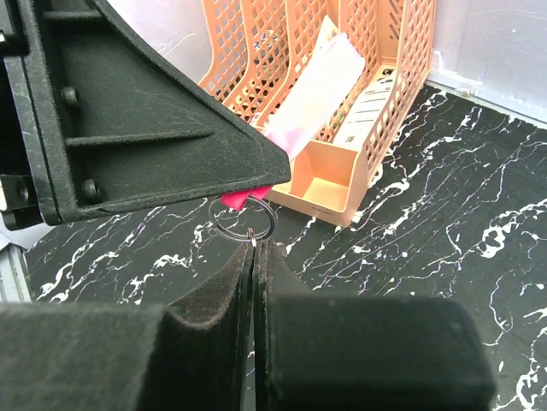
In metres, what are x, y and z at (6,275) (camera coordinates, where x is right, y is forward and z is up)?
(-0.494, 0.613, -0.123)

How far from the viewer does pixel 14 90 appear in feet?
0.302

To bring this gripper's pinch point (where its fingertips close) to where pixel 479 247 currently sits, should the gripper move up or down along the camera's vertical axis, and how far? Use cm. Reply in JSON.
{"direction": "down", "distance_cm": 2.9}

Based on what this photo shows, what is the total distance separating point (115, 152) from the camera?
0.372 feet

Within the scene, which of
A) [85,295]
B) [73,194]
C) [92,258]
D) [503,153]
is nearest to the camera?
[73,194]

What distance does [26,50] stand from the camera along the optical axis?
9.3 cm

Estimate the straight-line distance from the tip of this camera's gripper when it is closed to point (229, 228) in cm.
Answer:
36.6

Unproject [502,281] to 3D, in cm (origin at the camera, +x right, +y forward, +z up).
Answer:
(24.9, 36.1, -7.9)

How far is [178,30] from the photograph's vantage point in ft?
2.021

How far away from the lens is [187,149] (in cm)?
12.2

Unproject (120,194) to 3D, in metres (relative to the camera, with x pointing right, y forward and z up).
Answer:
(-0.052, 0.115, 0.005)

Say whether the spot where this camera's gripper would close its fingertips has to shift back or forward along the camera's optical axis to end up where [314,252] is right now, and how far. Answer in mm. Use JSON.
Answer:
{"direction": "forward", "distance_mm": 298}

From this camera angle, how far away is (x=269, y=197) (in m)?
0.503

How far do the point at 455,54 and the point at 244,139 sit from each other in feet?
1.678

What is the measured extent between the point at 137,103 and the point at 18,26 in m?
0.036

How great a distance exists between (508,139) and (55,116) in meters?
0.519

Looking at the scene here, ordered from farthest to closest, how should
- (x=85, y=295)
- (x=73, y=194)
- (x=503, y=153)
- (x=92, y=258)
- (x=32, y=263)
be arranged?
(x=32, y=263) > (x=92, y=258) > (x=85, y=295) > (x=503, y=153) > (x=73, y=194)

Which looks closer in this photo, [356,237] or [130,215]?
[356,237]

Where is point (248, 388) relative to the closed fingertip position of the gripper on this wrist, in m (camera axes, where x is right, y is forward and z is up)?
(-0.021, 0.233, -0.188)

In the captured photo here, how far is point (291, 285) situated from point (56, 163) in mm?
76

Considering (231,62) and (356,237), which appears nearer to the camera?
(356,237)

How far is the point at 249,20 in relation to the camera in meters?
0.514

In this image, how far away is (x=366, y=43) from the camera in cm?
50.7

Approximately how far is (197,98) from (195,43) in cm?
61.0

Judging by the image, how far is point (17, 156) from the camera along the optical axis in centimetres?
10.0

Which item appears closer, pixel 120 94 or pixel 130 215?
pixel 120 94
